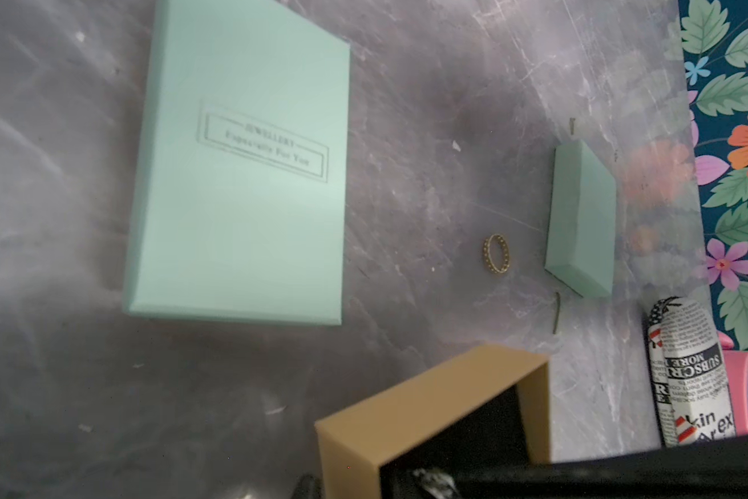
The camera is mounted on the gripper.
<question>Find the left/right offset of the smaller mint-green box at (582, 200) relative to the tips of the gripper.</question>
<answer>0.131 m to the right</answer>
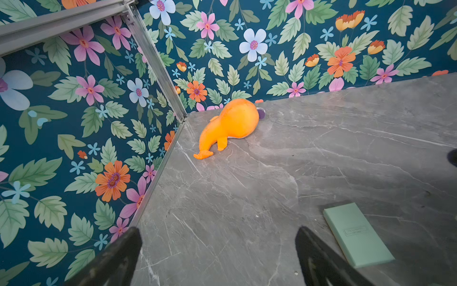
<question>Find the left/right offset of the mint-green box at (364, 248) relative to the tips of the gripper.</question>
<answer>0.210 m to the right</answer>
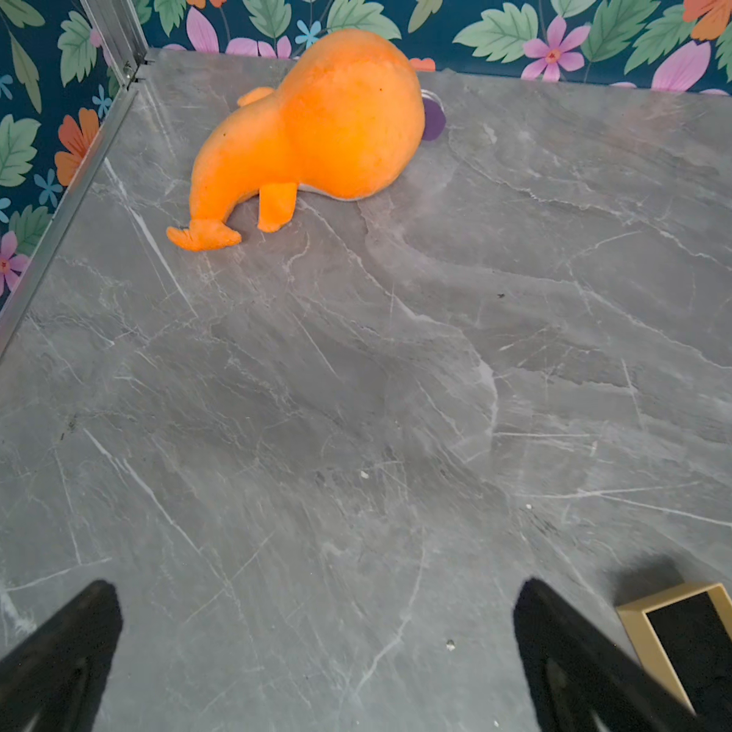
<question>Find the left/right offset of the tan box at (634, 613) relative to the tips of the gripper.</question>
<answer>0.175 m to the right</answer>
